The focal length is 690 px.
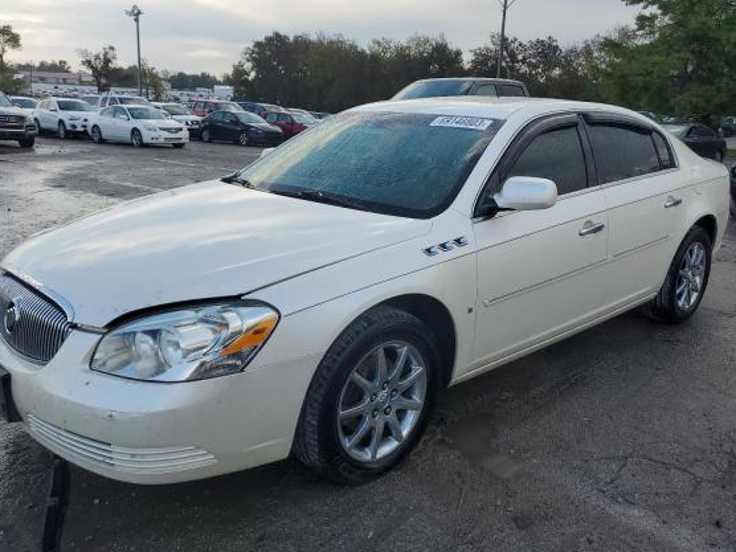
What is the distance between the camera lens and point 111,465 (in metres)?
2.42

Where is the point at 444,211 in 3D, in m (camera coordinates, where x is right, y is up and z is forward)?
(0.35, 0.30, 3.20)

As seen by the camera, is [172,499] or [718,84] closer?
[172,499]

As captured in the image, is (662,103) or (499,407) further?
(662,103)

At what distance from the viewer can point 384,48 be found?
59.2 meters

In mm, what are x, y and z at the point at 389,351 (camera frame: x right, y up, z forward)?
(94, -325, 2986)

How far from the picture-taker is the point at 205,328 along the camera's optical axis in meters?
2.44

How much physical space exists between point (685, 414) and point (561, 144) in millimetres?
1623

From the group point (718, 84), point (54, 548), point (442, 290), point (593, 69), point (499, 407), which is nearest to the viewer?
point (54, 548)

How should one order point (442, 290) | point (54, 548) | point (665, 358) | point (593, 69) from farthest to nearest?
point (593, 69) > point (665, 358) > point (442, 290) > point (54, 548)

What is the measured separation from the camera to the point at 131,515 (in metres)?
2.77

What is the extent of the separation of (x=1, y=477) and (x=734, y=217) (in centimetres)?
1104

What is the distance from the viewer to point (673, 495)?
298 centimetres

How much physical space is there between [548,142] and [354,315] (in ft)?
5.72

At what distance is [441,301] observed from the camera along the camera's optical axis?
3.07m

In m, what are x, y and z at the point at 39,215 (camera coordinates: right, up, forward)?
(-4.45, 0.83, 9.36)

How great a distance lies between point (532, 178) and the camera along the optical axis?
10.9ft

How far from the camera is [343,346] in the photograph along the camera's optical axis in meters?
2.71

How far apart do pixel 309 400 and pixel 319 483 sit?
0.52 m

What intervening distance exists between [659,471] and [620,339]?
1.78 metres

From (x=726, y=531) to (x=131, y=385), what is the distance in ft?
7.69

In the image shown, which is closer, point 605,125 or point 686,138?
point 605,125

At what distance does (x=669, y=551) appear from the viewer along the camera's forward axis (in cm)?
262
